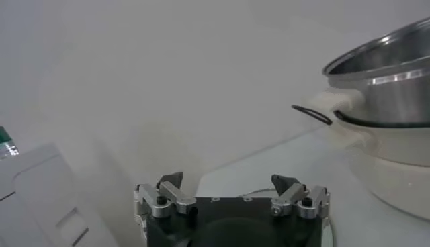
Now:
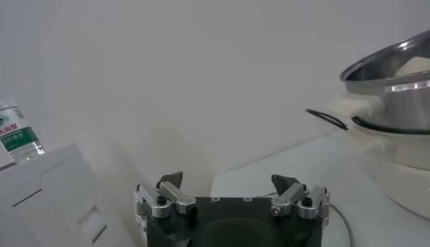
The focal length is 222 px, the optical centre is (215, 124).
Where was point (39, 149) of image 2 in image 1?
[12, 150]
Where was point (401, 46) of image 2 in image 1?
[383, 41]
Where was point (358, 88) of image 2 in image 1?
[339, 82]
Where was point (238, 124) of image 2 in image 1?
[224, 121]
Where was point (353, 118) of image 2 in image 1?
[335, 113]
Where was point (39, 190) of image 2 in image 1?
[13, 193]
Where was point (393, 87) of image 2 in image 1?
[374, 80]
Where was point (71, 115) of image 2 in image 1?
[50, 114]
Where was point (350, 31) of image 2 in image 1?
[335, 27]
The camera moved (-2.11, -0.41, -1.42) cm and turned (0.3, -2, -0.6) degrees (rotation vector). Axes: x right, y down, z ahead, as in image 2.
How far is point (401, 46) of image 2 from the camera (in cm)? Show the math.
Same point in image 1: (383, 41)
Lens distortion: small
Without the rotation = (383, 41) rotated by (-0.3, 2, 0.6) degrees = (396, 42)
Disparity in x = 396 - 401 = -5 px, too small to triangulate
Depth by eye ≈ 40.9 cm
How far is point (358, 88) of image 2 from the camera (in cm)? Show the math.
Same point in image 1: (339, 82)
Lens distortion: small
Without the rotation = (339, 82) rotated by (-0.3, 2, 0.6) degrees = (350, 84)
Disparity in x = 350 - 358 = -8 px, too small to triangulate
Depth by eye ≈ 31.8 cm
